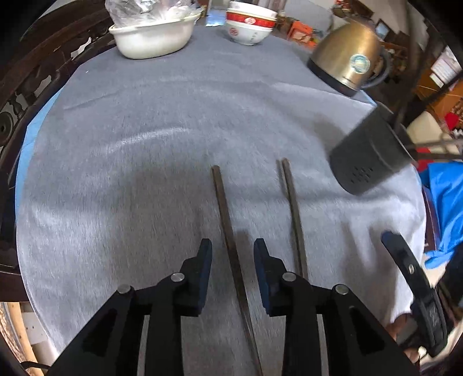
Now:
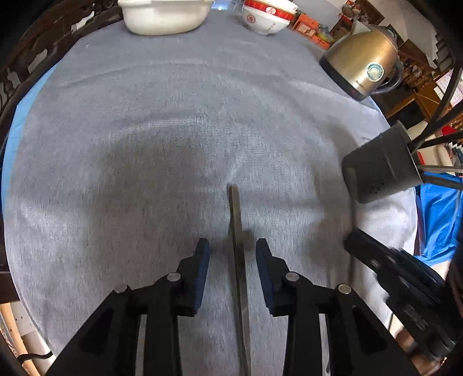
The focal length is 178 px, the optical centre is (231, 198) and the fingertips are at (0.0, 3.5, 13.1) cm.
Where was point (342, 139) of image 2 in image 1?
[329, 133]
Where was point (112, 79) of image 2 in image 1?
[107, 100]
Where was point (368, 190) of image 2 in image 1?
[358, 178]
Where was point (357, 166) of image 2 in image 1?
[344, 156]
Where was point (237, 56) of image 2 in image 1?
[220, 68]
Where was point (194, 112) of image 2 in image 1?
[177, 122]
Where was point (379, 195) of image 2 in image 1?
[370, 182]
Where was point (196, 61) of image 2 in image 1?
[181, 77]
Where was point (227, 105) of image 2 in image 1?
[208, 113]
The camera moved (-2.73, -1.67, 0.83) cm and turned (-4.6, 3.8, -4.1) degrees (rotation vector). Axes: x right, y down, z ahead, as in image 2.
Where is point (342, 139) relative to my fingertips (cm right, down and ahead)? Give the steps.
Same point in image 1: (329, 133)
Lens distortion: too large to triangulate
Estimated depth ≈ 22.2 cm
Right of the camera ≈ 17.0 cm
Down from the camera ≈ -9.1 cm
Offset = (right, down, depth) − fingertips = (17.0, -9.1, 22.2) − (0.0, 3.5, 13.1) = (17.0, -12.6, 9.1) cm
Between the fingers? no
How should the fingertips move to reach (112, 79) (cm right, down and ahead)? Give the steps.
Same point in image 1: (107, 100)
Lens distortion: too large to triangulate
Estimated depth ≈ 14.1 cm
Right of the camera ≈ -14.3 cm
Down from the camera ≈ -14.3 cm
Offset = (right, down, depth) − fingertips = (-14.3, -14.3, 14.1) − (0.0, 3.5, 13.1) = (-14.3, -17.8, 1.0) cm
Between the fingers? no
